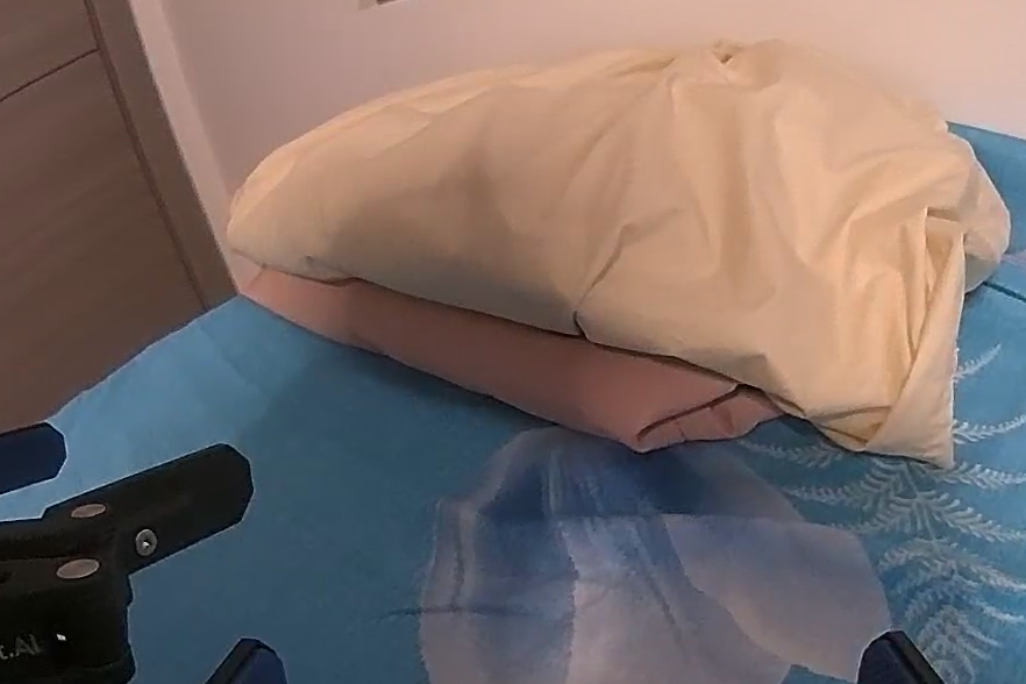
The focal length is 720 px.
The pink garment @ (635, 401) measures 2.8 centimetres across.
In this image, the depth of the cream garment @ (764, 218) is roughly 19.8 centimetres.
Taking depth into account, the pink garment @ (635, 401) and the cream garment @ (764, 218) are 6.8 centimetres apart.
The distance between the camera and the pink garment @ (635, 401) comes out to 21.8 centimetres.
